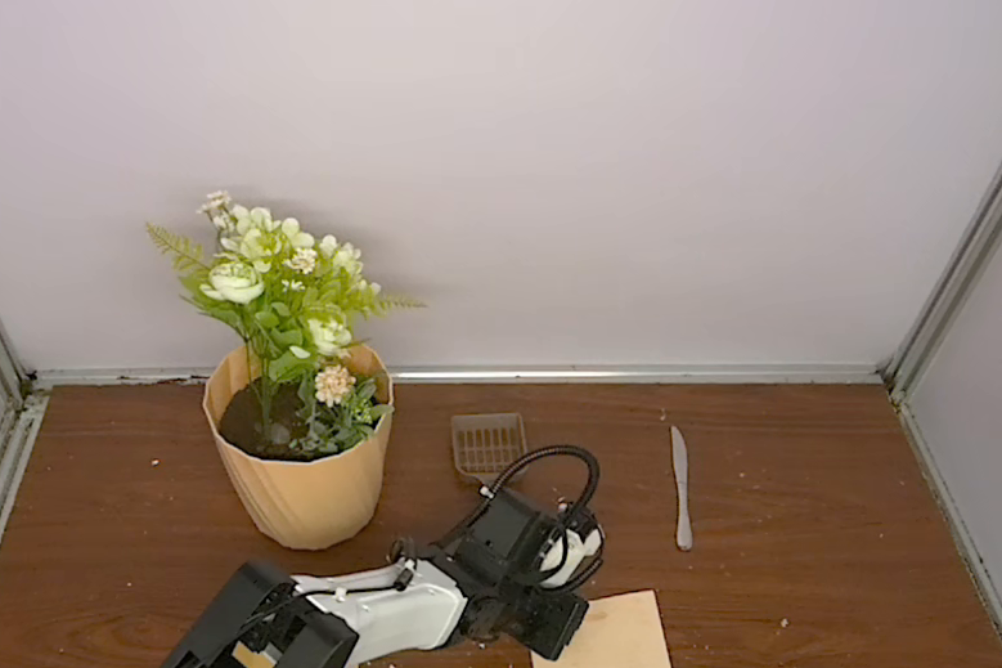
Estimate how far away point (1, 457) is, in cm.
122.0
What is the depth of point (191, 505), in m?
1.111
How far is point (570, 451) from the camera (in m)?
0.829
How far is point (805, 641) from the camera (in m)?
0.991
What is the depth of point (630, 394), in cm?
122.0
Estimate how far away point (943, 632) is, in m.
1.002
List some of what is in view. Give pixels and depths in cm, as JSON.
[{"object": "small brown slotted scoop", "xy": [489, 445], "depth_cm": 115.9}, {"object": "artificial green white plant", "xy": [296, 310], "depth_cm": 88.1}, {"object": "grey plastic knife", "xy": [683, 524], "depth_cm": 108.1}, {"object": "beige ribbed flower pot", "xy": [296, 498], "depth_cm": 97.0}]
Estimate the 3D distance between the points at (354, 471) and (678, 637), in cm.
38.7
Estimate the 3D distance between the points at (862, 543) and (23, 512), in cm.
98.7
